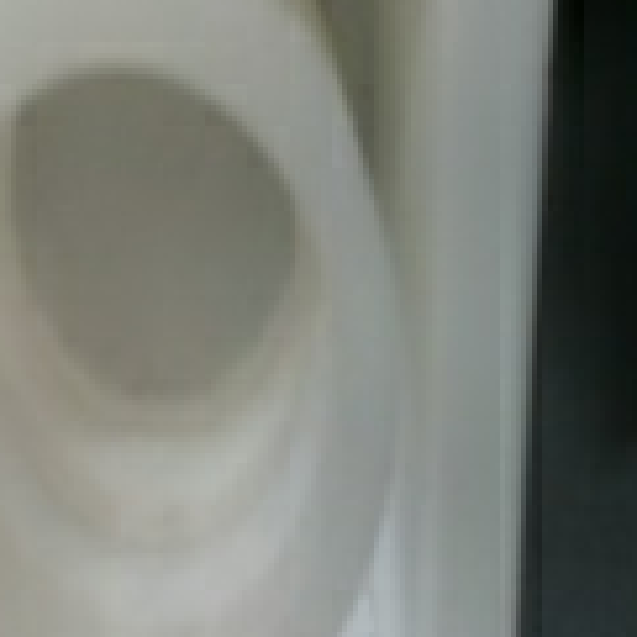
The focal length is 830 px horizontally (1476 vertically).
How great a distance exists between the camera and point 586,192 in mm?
88

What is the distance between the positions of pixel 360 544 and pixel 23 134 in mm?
37

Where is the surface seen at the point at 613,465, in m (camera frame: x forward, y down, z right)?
(0.096, 0.010, 0.035)

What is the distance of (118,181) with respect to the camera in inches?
3.08

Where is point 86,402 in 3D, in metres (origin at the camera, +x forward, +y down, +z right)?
(0.081, 0.004, -0.022)

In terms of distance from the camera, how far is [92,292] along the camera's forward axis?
0.08m

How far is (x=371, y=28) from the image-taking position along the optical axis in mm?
78

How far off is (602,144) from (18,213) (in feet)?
0.19

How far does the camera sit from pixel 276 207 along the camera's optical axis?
8.0 cm

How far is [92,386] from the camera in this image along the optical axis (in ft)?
0.27

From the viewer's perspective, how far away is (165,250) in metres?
0.08

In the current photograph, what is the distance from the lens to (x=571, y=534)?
0.10 m

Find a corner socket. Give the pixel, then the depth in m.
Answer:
(113, 329), 0.081 m
